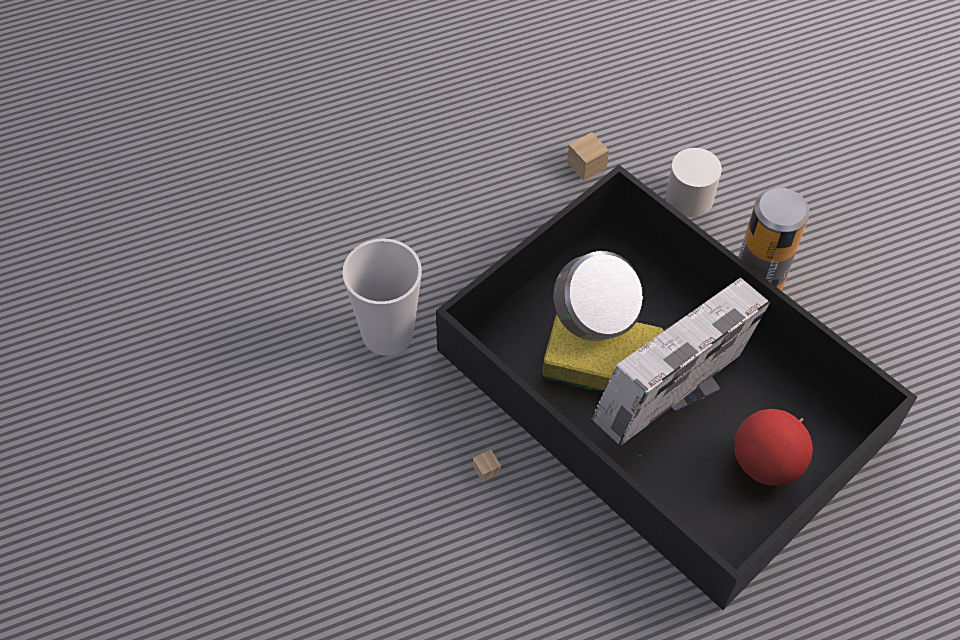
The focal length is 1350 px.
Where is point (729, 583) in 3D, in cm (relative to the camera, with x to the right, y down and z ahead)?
(21.8, 23.0, 117.9)

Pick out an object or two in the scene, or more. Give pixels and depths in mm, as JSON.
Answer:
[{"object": "cup", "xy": [384, 281], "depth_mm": 1348}, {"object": "cylinder", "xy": [693, 181], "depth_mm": 1418}]

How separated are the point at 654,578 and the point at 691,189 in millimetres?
419

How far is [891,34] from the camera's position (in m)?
1.606

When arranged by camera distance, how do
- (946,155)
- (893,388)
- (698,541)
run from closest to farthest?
(698,541), (893,388), (946,155)

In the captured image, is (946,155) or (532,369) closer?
(532,369)

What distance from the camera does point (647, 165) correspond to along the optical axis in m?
1.497

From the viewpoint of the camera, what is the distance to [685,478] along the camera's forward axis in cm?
129.2

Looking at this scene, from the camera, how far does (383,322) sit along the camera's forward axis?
4.253 ft

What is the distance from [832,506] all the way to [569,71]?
0.593 m

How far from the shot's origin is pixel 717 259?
136.0 centimetres

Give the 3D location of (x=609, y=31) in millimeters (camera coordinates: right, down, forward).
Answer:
(154, -342, 1603)

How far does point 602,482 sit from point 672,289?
25.3 centimetres

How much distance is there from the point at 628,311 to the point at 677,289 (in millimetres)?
120

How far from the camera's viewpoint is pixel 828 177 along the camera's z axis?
4.892 feet

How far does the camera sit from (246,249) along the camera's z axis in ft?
4.695

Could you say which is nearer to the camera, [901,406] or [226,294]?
[901,406]

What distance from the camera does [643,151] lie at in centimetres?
150.7
